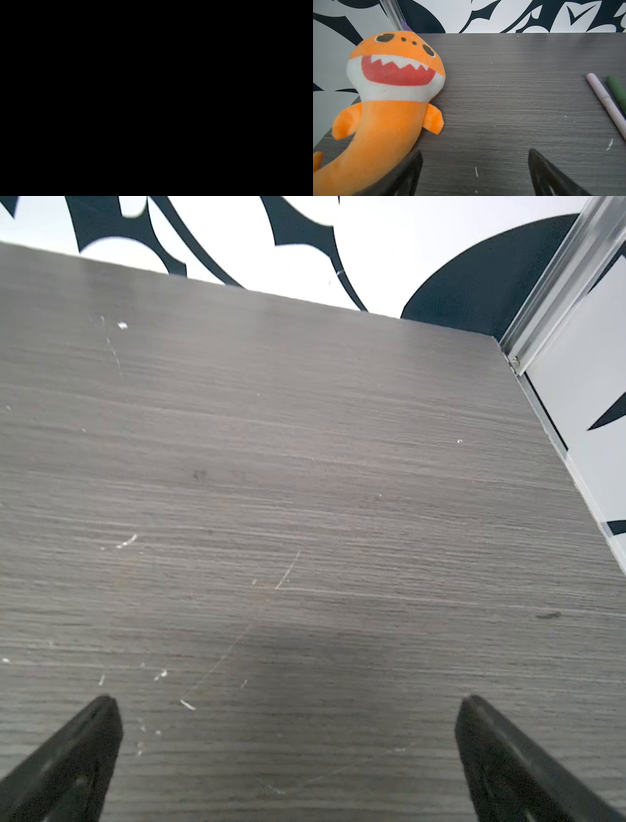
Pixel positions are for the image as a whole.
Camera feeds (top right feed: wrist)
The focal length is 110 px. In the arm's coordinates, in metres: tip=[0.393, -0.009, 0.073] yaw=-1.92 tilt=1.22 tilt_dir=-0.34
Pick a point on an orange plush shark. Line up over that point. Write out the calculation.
Orange plush shark: pixel (389, 101)
Going straight down, the gripper lands at: (474, 172)
Offset right in the image ≈ -0.100 m
Offset up in the image ≈ 0.057 m
Image right, in the arm's axes = (cos(yaw), sin(yaw)) = (cos(-1.92), sin(-1.92)) = (-0.342, -0.940)
Image up, in the arm's axes = (-sin(yaw), cos(yaw)) = (0.940, -0.342)
Move = offset right · image right + offset up · image up = -0.100 · (-0.342, -0.940) + 0.057 · (0.940, -0.342) = (0.088, 0.075) m
New position = tip + move = (0.393, -0.009) + (0.088, 0.075) = (0.481, 0.066) m
Length of the move = √(0.088² + 0.075²) = 0.116 m
Already lined up (within 0.02 m)? 0.116 ≥ 0.02, so no
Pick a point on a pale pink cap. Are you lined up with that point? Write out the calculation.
Pale pink cap: pixel (597, 86)
Going straight down, the gripper lands at: (474, 172)
Offset right in the image ≈ 0.230 m
Offset up in the image ≈ 0.117 m
Image right, in the arm's axes = (cos(yaw), sin(yaw)) = (cos(-1.92), sin(-1.92)) = (-0.342, -0.940)
Image up, in the arm's axes = (-sin(yaw), cos(yaw)) = (0.940, -0.342)
Move = offset right · image right + offset up · image up = 0.230 · (-0.342, -0.940) + 0.117 · (0.940, -0.342) = (0.031, -0.256) m
New position = tip + move = (0.393, -0.009) + (0.031, -0.256) = (0.424, -0.265) m
Length of the move = √(0.031² + (-0.256)²) = 0.258 m
Lined up (within 0.02 m)? 0.258 ≥ 0.02, so no
